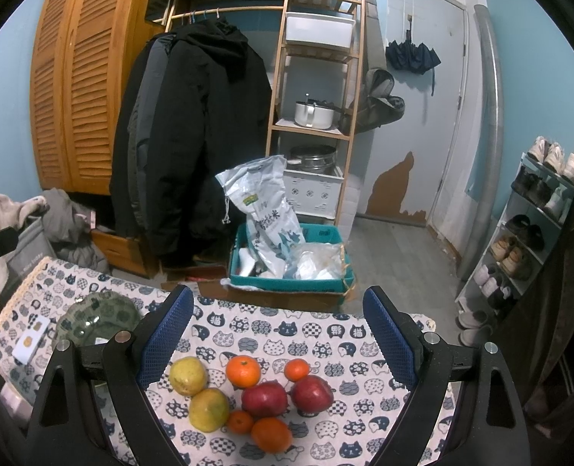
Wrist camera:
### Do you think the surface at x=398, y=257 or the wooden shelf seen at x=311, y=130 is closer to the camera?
The wooden shelf seen at x=311, y=130

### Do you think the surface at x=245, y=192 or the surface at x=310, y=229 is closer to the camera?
The surface at x=245, y=192

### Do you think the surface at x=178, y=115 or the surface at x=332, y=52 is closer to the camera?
The surface at x=178, y=115

